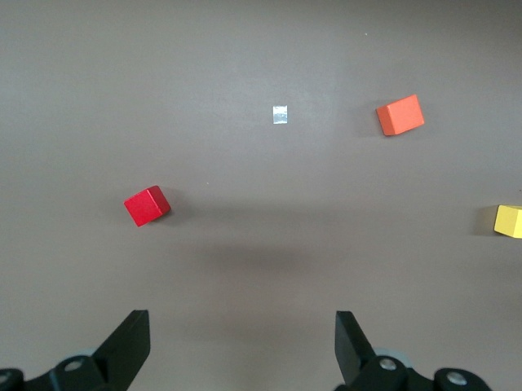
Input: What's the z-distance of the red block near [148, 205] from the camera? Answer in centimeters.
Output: 50.9 centimeters.
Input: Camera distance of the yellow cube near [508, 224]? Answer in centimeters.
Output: 54.9 centimeters.
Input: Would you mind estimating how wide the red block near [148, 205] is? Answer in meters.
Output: 0.063 meters.
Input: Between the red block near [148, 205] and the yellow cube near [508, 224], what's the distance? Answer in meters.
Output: 0.618 meters.
